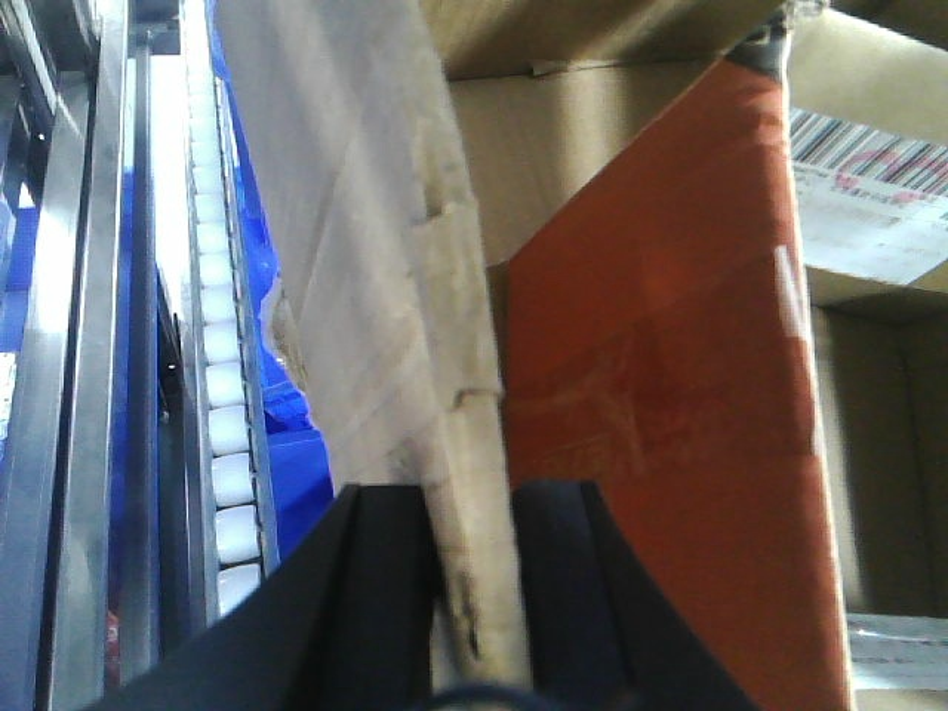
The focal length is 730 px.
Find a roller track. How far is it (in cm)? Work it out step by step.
Position in the image: (224, 372)
Endpoints: (193, 308), (250, 305)
Span in pixels = sqrt((250 - 193)^2 + (308 - 305)^2) = 57 px
True span: about 3.7 cm
Distance from the camera = focal length * true span / span in pixels = 730 * 3.7 / 57 = 47.4 cm
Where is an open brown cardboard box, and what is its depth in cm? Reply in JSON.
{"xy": [372, 222], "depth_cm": 10.8}
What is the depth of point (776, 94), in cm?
14.1
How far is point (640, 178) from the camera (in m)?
0.186
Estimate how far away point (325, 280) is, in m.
0.146
